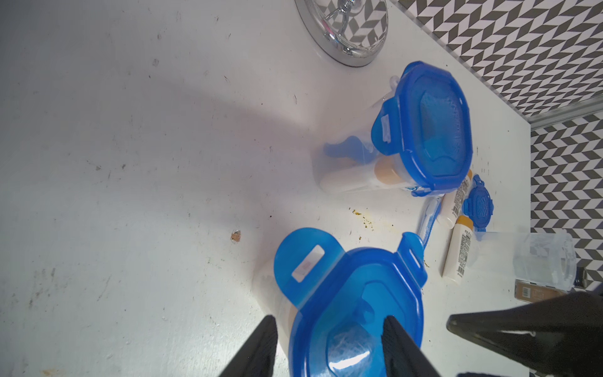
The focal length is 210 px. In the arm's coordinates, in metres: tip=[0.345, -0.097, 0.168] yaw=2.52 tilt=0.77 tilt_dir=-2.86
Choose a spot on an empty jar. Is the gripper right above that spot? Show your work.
Empty jar: at (543, 261)
Where the gripper would land: (248, 267)
Gap right in the picture ≈ 0.404 m
Gap up in the picture ≈ -0.008 m (as if seen from straight overhead; perspective puts the point's pixel above the landing spot)
Picture right, in the arm's axes = (cos(yaw), sin(yaw)) = (cos(2.52), sin(2.52)) = (-0.813, 0.582)
Picture up, in the arm's axes = (-sin(yaw), cos(yaw)) = (-0.582, -0.813)
Move = gap right × picture right + gap up × picture up = 0.404 × (-0.813, 0.582) + (-0.008) × (-0.582, -0.813) = (-0.324, 0.242) m
Target = tip + move = (0.345, -0.097) + (-0.324, 0.242) = (0.021, 0.145) m
Distance to move = √((-0.324)² + 0.242²) = 0.404 m
Lined up (within 0.02 m)? 0.404 ≥ 0.02, so no
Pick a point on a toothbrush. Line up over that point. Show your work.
Toothbrush: at (429, 217)
Where the gripper would land: (248, 267)
Gap right in the picture ≈ 0.296 m
Gap up in the picture ≈ 0.056 m
Picture right, in the arm's axes = (cos(yaw), sin(yaw)) = (cos(2.52), sin(2.52)) = (-0.813, 0.582)
Picture up, in the arm's axes = (-sin(yaw), cos(yaw)) = (-0.582, -0.813)
Move = gap right × picture right + gap up × picture up = 0.296 × (-0.813, 0.582) + 0.056 × (-0.582, -0.813) = (-0.273, 0.127) m
Target = tip + move = (0.345, -0.097) + (-0.273, 0.127) = (0.072, 0.030) m
Distance to move = √((-0.273)² + 0.127²) = 0.301 m
Lined up to begin with (within 0.02 m)? 0.301 ≥ 0.02, so no
